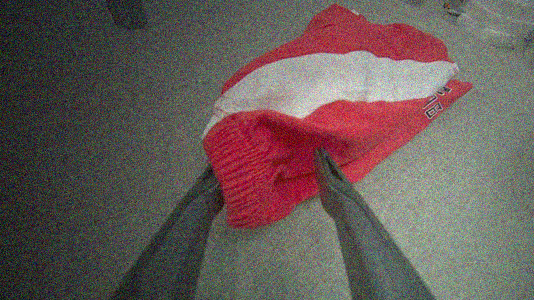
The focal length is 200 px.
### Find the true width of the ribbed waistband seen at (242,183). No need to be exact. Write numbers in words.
Twenty-two millimetres

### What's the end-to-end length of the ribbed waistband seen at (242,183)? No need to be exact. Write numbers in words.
Fifty-three millimetres

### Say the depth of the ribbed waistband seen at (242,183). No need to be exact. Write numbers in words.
Eighty-seven millimetres

